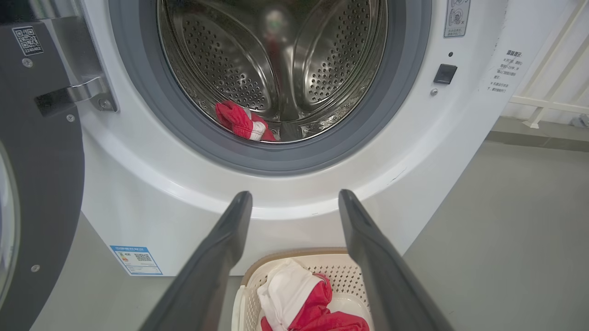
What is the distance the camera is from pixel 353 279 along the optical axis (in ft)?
1.51

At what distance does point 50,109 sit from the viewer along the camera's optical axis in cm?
19.8

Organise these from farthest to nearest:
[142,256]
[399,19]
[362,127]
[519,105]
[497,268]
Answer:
[519,105], [497,268], [142,256], [362,127], [399,19]

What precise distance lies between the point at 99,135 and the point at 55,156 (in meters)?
0.07

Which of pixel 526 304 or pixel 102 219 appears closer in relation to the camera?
pixel 102 219

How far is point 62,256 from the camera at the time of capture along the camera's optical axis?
0.764ft

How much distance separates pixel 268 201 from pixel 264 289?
0.558ft

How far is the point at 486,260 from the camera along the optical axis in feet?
1.89

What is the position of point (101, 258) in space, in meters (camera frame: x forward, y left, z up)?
(0.489, 0.437, -0.223)

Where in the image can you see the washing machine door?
(41,184)

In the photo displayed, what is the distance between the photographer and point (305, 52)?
0.55 metres

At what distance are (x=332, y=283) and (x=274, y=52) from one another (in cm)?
55.0

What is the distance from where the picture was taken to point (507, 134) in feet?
3.70

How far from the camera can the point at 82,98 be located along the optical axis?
21.9 cm

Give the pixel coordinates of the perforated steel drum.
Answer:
(221, 55)

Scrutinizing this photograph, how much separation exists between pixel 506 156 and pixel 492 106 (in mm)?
1042

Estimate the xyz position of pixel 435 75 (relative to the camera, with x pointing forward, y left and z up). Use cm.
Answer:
(26.5, -16.9, 10.2)

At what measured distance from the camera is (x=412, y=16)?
225mm

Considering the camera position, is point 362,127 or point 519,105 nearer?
point 362,127
